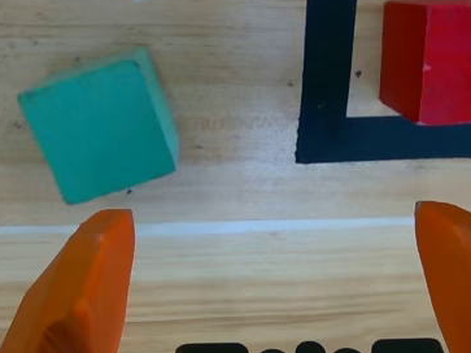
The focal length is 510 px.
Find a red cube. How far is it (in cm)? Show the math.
Pixel: (459, 59)
Endpoints: (462, 0), (462, 123)
Span in the image = 123 − 0 = 123 px
Real span ≈ 4.0 cm
Depth = focal length × real span ÷ span in the image = 510 × 4.0 ÷ 123 = 16.6 cm
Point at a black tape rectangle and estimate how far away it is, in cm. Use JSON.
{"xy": [330, 75], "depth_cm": 20.8}
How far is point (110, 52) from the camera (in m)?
0.20
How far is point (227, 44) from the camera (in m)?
0.20
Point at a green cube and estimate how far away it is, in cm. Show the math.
Pixel: (99, 127)
Endpoints: (80, 68), (124, 188)
Span in the image = √((124 − 80)² + (188 − 68)²) = 128 px
Real span ≈ 4.1 cm
Depth = focal length × real span ÷ span in the image = 510 × 4.1 ÷ 128 = 16.3 cm
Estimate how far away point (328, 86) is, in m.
0.21
